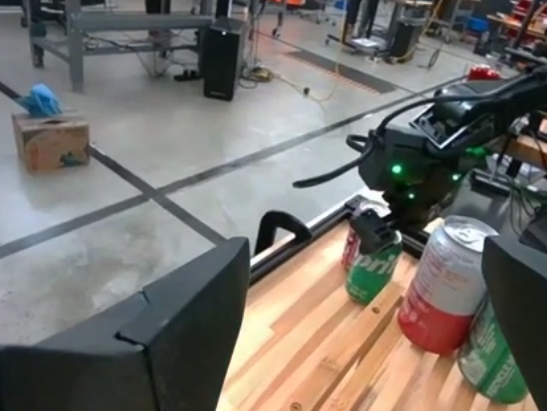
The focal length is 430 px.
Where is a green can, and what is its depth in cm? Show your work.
Pixel: (368, 277)
Opposite edges: (356, 256), (391, 274)
Apparent size = √((391 − 356)² + (274 − 256)²) = 39 px
Real size ≈ 5.9 cm
Distance from the camera = focal length × real size ÷ apparent size = 430 × 5.9 ÷ 39 = 65.1 cm
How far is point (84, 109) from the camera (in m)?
3.023
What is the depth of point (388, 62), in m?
5.972
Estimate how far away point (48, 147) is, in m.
2.296
